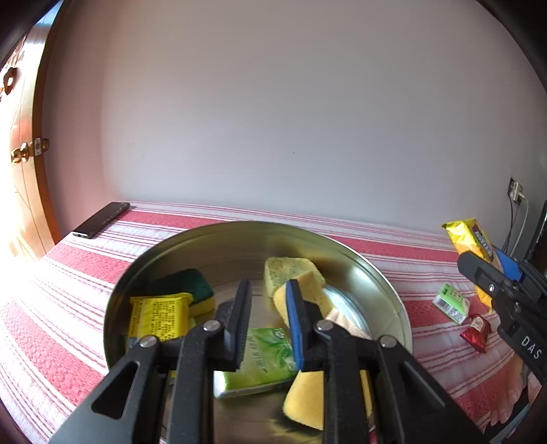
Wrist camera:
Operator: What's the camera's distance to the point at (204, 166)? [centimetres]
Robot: Around 43.0 centimetres.
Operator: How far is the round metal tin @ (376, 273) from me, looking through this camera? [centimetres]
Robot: Around 20.4 centimetres.
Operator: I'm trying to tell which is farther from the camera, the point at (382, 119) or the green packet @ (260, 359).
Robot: The point at (382, 119).
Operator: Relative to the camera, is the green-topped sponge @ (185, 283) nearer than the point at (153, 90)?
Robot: Yes.
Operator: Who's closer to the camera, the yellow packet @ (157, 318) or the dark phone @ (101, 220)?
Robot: The yellow packet.
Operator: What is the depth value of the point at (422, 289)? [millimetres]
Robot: Around 263 millimetres.
